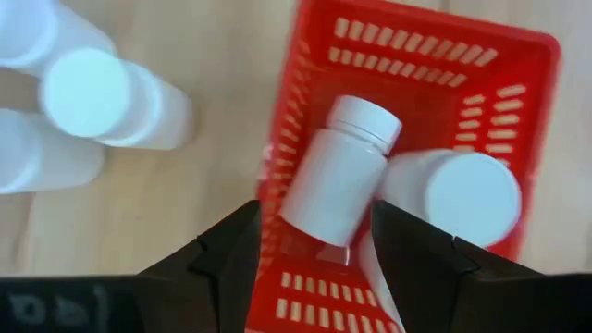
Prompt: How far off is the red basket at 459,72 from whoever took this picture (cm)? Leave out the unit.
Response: 16.1

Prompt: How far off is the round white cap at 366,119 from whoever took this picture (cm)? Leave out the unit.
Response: 14.3

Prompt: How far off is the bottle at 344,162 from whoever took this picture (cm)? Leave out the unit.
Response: 14.5

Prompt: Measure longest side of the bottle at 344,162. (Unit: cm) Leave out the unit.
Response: 6.9

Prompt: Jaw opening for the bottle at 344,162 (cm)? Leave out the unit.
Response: 3.8

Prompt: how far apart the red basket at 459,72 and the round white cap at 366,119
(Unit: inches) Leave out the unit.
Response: 2.5

